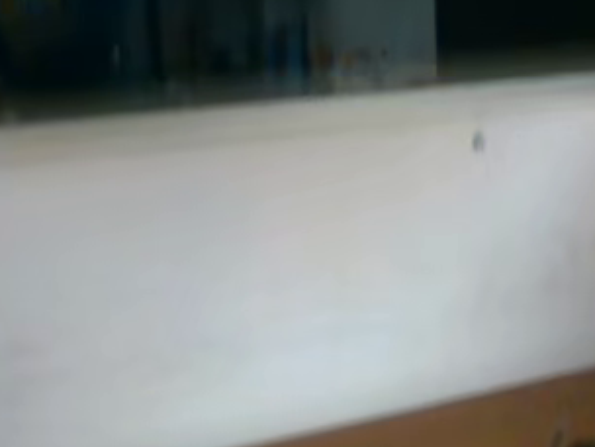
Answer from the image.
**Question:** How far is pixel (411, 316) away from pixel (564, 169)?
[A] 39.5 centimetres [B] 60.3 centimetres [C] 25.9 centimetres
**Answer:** C

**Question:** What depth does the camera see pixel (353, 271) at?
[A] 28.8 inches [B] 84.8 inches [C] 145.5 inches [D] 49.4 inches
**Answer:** A

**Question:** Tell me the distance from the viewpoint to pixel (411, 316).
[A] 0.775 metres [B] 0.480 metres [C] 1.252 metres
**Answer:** A

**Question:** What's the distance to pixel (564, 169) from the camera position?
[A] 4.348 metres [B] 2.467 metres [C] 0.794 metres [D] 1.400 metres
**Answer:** C

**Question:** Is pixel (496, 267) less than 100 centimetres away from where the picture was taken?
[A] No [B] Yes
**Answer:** B

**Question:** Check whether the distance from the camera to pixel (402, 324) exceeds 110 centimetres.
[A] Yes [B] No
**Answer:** B

